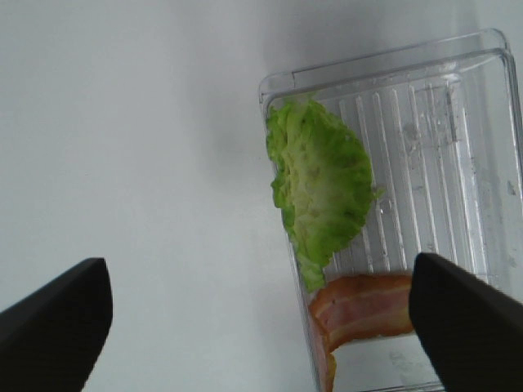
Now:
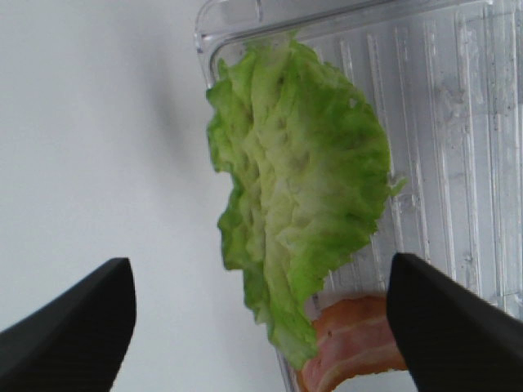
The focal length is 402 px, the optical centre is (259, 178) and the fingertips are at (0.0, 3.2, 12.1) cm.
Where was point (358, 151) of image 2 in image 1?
[351, 168]
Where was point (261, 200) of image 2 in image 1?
[291, 191]
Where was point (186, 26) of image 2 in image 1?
[254, 88]
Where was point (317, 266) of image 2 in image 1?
[324, 248]
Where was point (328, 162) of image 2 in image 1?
[331, 175]
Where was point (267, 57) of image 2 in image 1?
[296, 108]
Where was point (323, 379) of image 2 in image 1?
[330, 335]
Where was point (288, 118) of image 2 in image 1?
[307, 144]
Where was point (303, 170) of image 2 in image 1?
[316, 179]
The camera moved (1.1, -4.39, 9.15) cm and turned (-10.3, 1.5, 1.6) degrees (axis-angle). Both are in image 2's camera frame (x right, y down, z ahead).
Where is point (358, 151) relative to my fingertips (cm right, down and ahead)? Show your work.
Match in image 1: (351, 168)
Lens distortion: small
With the camera's turn undone = (351, 168) rotated by (10.3, -1.5, -1.6) degrees = (340, 92)
Parallax in y = 92 − 151 = -59 px
Pixels from centre = 92 − 178 = -86 px
Depth = (focal length × move down − pixels from centre × move ahead) / parallax = (402 × (-4.39) − (-86) × 9.15) / (-59) = (-1764.78 − (-786.9)) / (-59) = -977.88 / (-59) = 16.6 cm
Right of the camera = (x − centre x) × depth / focal length = (358 − 259) × 16.6 / 402 = 4.1 cm
Down from the camera = (y − centre y) × depth / focal length = (151 − 178) × 16.6 / 402 = -1.1 cm
From the fingertips = (right, down, depth) − fingertips = (4.1, -1.1, 16.6) − (0.0, 3.2, 12.1) = (4.1, -4.3, 4.5) cm
If I closed now, would that point be between the fingertips? no
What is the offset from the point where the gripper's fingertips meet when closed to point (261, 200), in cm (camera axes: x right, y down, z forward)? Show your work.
Match in image 1: (291, 191)
Lens distortion: small
With the camera's turn undone = (291, 191) rotated by (10.3, -1.5, -1.6) degrees = (280, 118)
Parallax in y = 118 − 200 = -82 px
Pixels from centre = 118 − 178 = -60 px
Depth = (focal length × move down − pixels from centre × move ahead) / parallax = (402 × (-4.39) − (-60) × 9.15) / (-82) = (-1764.78 − (-549)) / (-82) = -1215.78 / (-82) = 14.8 cm
Right of the camera = (x − centre x) × depth / focal length = (261 − 259) × 14.8 / 402 = 0.1 cm
Down from the camera = (y − centre y) × depth / focal length = (200 − 178) × 14.8 / 402 = 0.8 cm
From the fingertips = (right, down, depth) − fingertips = (0.1, 0.8, 14.8) − (0.0, 3.2, 12.1) = (0.1, -2.4, 2.7) cm
If I closed now, would that point be between the fingertips? no
